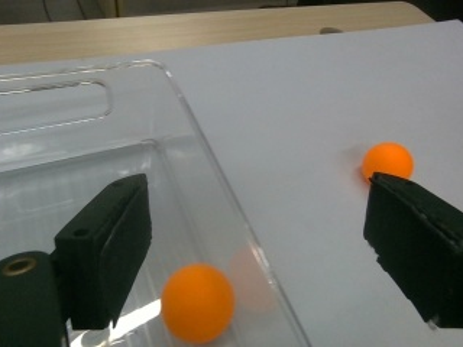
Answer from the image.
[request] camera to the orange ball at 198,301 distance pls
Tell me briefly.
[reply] 162 mm.
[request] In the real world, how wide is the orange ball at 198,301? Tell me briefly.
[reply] Maybe 40 mm.
